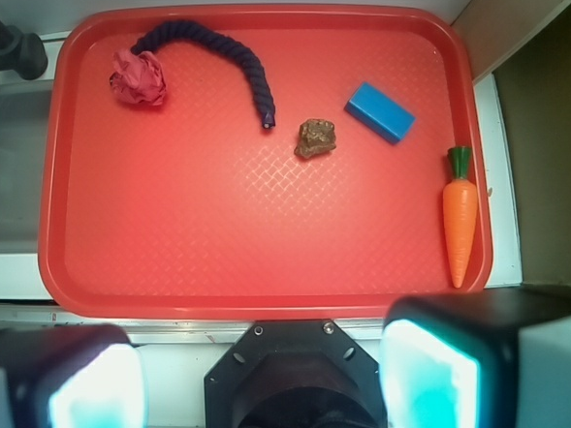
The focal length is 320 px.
> Camera distance of pixel column 320, row 222 (m)?
Close to 0.30 m.
> i need the depth for pixel column 125, row 97
I need it in m.
About 0.28 m.
> depth from camera for pixel column 142, row 29
I need it in m.
About 0.30 m.
